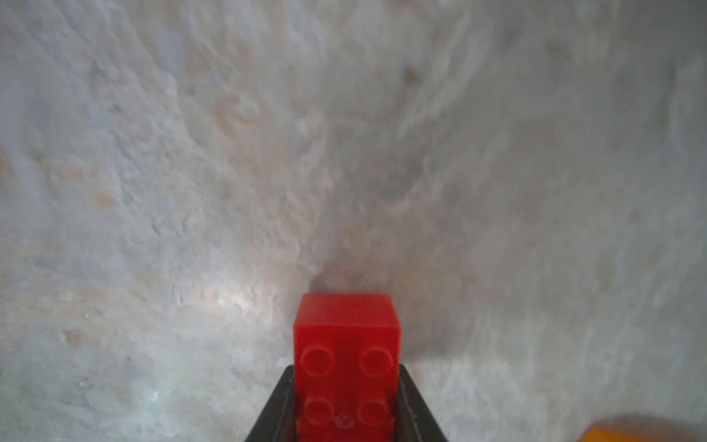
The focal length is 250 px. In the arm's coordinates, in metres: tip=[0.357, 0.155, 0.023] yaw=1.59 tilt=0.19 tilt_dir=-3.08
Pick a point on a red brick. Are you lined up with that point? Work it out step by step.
Red brick: at (346, 364)
Going straight down, the gripper lands at: (344, 375)
Offset right in the image ≈ 0.000 m
Offset up in the image ≈ 0.021 m
Image right, in the arm's axes = (cos(yaw), sin(yaw)) = (cos(1.59), sin(1.59)) = (-0.019, 1.000)
Image up, in the arm's axes = (-sin(yaw), cos(yaw)) = (-1.000, -0.019)
Move = offset right × image right + offset up × image up = 0.000 × (-0.019, 1.000) + 0.021 × (-1.000, -0.019) = (-0.021, 0.000) m
Target = tip + move = (0.357, 0.155) + (-0.021, 0.000) = (0.336, 0.155) m
Distance to move = √((-0.021)² + 0.000²) = 0.021 m
Lined up (within 0.02 m)? 0.021 ≥ 0.02, so no
